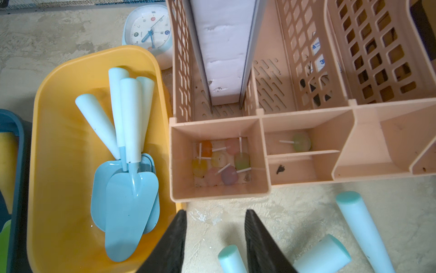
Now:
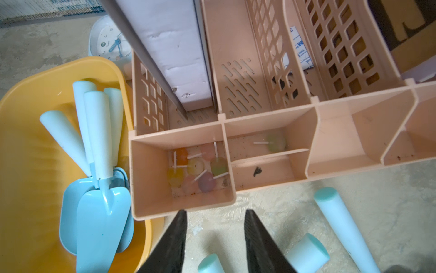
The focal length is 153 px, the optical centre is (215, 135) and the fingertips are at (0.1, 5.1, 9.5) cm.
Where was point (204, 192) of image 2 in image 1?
[226, 184]
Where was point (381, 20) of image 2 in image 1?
[423, 29]
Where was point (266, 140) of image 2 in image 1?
[292, 139]
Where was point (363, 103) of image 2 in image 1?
[396, 111]
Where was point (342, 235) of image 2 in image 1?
[362, 239]
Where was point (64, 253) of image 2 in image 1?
[91, 229]
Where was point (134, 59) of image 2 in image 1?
[175, 50]
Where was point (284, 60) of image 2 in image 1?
[319, 62]
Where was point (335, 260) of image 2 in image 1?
[352, 264]
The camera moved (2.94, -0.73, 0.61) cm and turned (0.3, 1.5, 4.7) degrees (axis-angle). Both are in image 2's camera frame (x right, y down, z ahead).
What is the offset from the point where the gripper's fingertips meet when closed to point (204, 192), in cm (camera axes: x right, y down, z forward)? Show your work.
In image 1: (226, 184)
Lens distortion: small
With the camera's turn undone = (226, 184) rotated by (-0.3, -1.5, -4.7) degrees = (226, 184)
Disparity in x = 226 - 204 = 22 px
Pixels from centre = 226 - 215 = 11 px
Depth = (focal length * move right - pixels from centre * move ahead) / disparity = (153 * 2.94 - 11 * 0.61) / 22 = (449.82 - 6.71) / 22 = 443.11 / 22 = 20.1 cm
Right of the camera ≈ -1.5 cm
Down from the camera ≈ 6.9 cm
Offset = (right, down, depth) - fingertips = (-1.5, 6.9, 20.1) - (0.1, 5.1, 9.5) = (-1.6, 1.8, 10.6) cm
Is that point where the fingertips would close? no
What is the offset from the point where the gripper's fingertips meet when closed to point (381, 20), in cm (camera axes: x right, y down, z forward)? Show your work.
In image 1: (423, 29)
Lens distortion: small, but non-square pixels can throw off triangulation
Depth by eye ≈ 14.6 cm
Right of the camera ≈ 15.9 cm
Down from the camera ≈ -10.2 cm
Offset = (right, down, depth) - fingertips = (15.9, -10.2, 14.6) - (0.1, 5.1, 9.5) = (15.8, -15.3, 5.1) cm
Is that point where the fingertips would close? no
